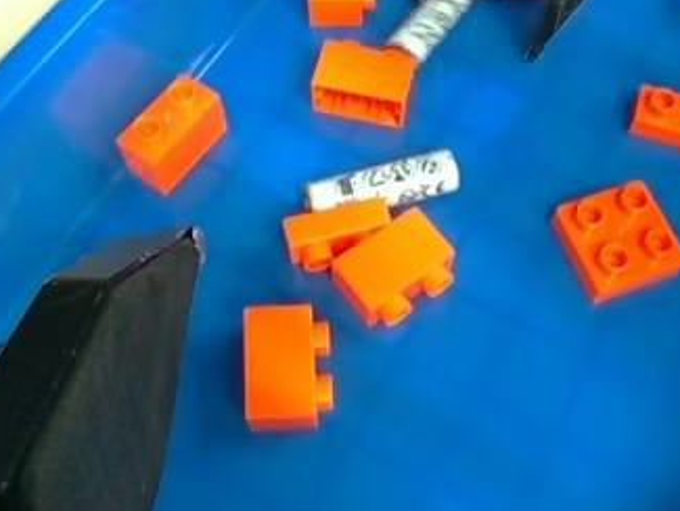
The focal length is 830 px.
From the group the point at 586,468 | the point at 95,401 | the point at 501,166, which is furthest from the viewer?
the point at 501,166

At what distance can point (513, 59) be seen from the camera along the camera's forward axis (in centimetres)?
27.0

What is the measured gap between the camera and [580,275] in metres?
0.234

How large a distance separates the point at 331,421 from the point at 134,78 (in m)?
0.112

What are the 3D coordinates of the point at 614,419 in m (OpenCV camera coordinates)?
(0.074, 0.044, 0.219)

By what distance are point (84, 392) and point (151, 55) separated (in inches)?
7.45

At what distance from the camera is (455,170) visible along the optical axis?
240 millimetres

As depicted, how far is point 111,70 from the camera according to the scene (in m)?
0.230

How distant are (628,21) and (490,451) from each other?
6.20 inches

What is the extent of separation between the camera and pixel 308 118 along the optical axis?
262mm

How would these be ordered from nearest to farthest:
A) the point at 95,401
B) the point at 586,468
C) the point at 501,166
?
the point at 95,401 → the point at 586,468 → the point at 501,166

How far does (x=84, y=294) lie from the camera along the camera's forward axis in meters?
0.077

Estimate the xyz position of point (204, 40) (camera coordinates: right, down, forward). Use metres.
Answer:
(-0.043, -0.069, 0.265)

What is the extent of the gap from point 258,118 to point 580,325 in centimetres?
11.7

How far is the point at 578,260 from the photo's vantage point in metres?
0.233

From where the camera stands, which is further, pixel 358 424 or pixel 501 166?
pixel 501 166

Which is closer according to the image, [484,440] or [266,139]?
[484,440]

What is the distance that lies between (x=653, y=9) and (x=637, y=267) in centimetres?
10.6

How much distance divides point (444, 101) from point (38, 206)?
0.411 feet

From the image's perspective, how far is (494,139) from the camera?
0.257m

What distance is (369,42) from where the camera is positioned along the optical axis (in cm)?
27.4

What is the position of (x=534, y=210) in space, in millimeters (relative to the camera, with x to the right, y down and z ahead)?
(59, -14, 246)

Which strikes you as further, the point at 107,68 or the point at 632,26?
the point at 632,26
